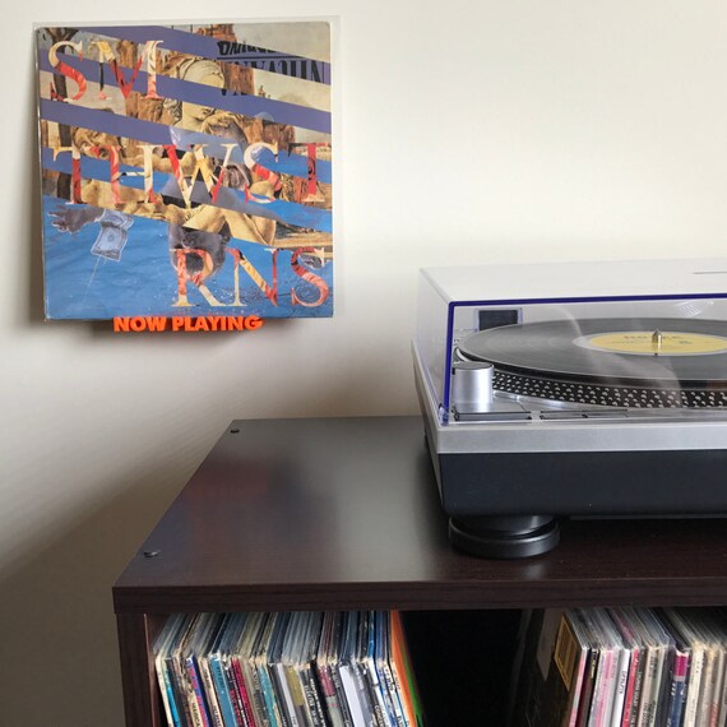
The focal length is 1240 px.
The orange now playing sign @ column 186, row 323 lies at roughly 1286 mm from the camera.
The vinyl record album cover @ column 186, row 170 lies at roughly 1272 mm from the camera.
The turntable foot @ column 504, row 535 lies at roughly 937 mm from the camera.
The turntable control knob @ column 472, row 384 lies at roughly 938 mm from the camera.
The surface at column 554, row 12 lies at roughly 1255 mm from the camera.
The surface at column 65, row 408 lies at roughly 1333 mm from the camera.
